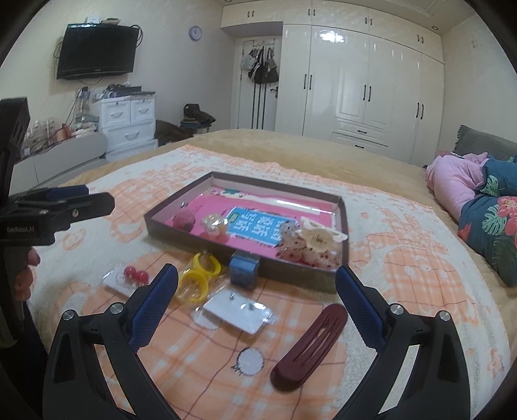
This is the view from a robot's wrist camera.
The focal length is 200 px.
- more distant of the maroon hair clip / the small blue box seen at column 245, row 270: the small blue box
- width across the small blue box seen at column 245, row 270: 3.3 cm
- farther from viewpoint the shallow dark box seen at column 200, row 241 vs the stud earring card seen at column 236, row 310: the shallow dark box
- the white card seen at column 136, row 275 depth (from camera): 19.0 cm
